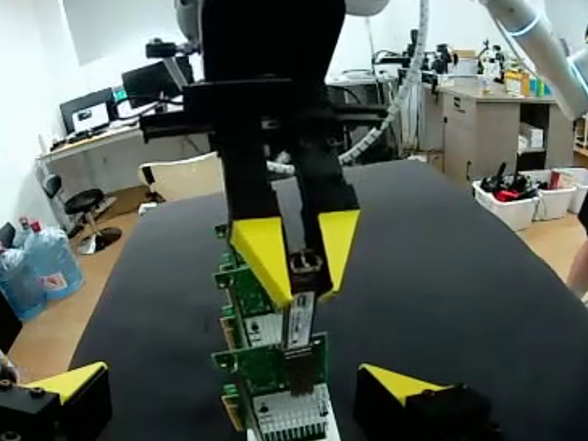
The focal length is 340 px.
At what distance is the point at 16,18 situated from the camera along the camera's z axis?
1847 millimetres

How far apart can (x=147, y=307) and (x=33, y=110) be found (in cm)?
280.3

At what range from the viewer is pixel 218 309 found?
0.424 metres

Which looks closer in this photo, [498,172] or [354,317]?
[354,317]

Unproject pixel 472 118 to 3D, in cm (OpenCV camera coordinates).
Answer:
(106.5, -59.7, 173.8)

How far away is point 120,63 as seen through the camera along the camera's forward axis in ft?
8.506

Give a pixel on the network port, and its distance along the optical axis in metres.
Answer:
[291,415], 0.200 metres

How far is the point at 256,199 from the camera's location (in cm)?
15.5

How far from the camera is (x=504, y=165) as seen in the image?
179.7cm

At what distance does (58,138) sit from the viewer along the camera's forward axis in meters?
2.519

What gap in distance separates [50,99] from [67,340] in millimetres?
2332

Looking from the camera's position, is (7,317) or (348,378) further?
(7,317)

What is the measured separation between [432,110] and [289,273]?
243.6 cm

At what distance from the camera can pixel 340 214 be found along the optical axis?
0.165 m

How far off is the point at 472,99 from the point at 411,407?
2040 mm

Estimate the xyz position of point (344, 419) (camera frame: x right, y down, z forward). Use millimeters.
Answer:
(54, 179, 273)

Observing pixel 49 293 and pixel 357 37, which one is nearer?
pixel 49 293

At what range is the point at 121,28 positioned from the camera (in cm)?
244.8
